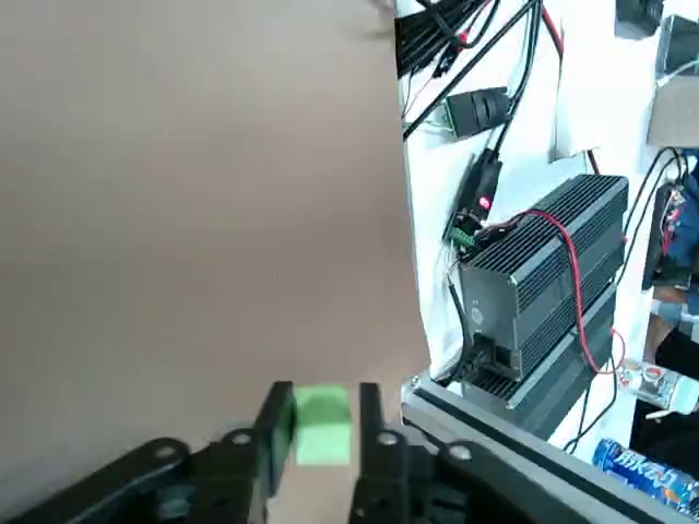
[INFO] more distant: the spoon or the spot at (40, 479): No spoon visible.
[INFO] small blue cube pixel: Can't see any small blue cube.
